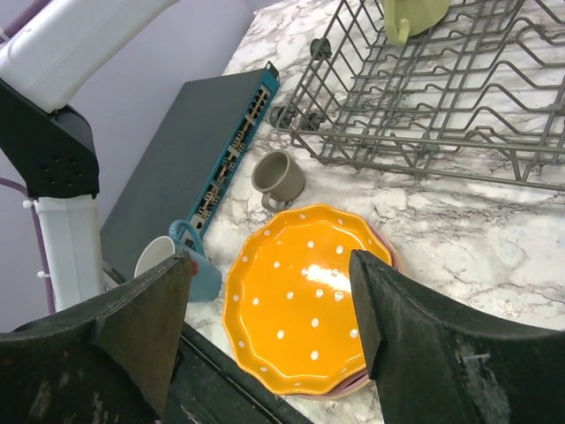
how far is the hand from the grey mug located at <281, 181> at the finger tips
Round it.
32cm

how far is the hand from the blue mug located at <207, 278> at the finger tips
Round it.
37cm

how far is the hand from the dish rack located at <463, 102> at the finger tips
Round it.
37cm

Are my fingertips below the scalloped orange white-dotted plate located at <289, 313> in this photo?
no

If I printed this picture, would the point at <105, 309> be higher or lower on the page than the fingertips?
lower

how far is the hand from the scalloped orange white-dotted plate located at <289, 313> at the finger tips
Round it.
24cm

